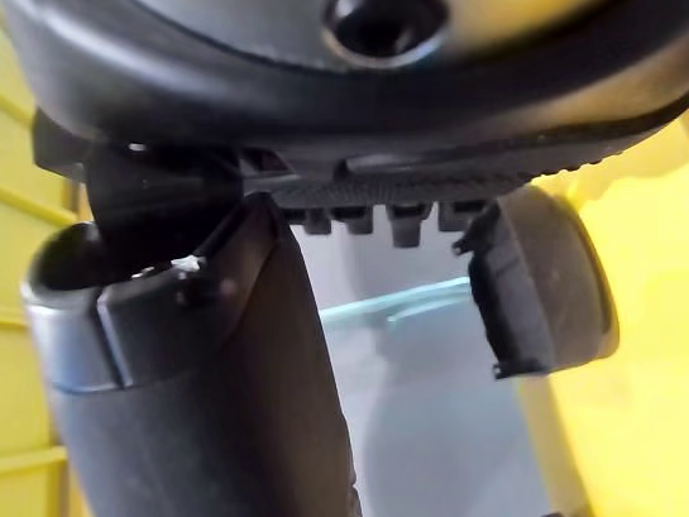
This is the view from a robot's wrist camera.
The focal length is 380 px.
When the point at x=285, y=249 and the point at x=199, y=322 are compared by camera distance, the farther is the point at x=285, y=249.
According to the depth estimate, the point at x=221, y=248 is 51 mm from the camera.
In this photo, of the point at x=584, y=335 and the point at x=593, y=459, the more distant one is the point at x=593, y=459.
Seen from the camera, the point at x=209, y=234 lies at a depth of 61 mm.
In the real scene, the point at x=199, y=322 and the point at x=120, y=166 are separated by 34 mm, point to point.
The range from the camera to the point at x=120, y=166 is 64 mm.
